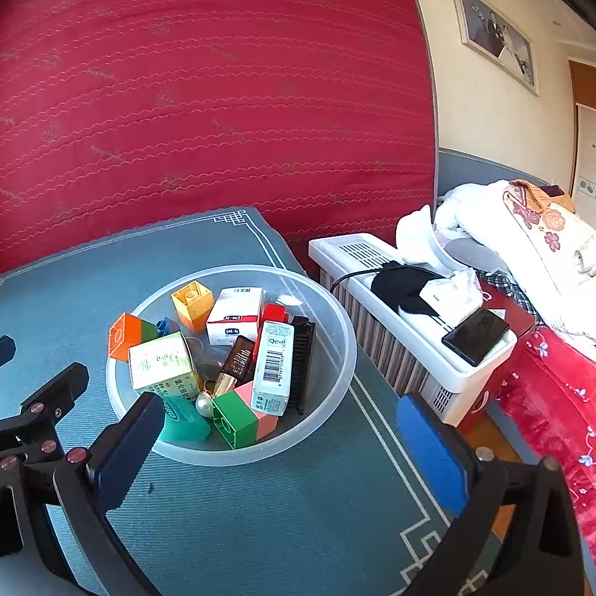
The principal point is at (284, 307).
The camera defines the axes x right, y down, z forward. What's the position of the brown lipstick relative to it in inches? (-1.4, 1.6, 8.7)
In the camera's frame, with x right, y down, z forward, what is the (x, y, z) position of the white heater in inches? (9.8, 2.6, 15.2)
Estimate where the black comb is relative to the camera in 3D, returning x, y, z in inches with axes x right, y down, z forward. (0.7, 1.7, 9.4)
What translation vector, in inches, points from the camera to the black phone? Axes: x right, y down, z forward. (12.7, 1.5, 15.3)
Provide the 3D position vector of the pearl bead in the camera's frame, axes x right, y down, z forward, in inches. (-2.3, 2.8, 8.0)
